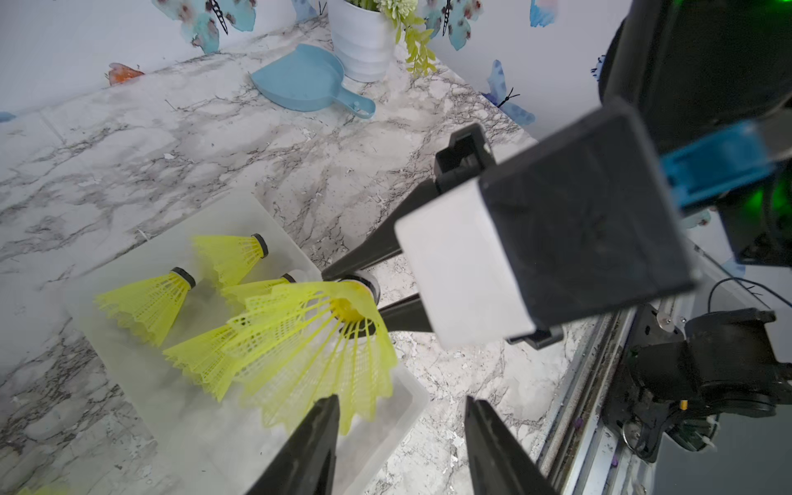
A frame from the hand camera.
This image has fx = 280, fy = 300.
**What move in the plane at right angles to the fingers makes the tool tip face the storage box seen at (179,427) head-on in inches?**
left 8.0, down 6.3

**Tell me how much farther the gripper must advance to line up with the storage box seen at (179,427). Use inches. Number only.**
3.8

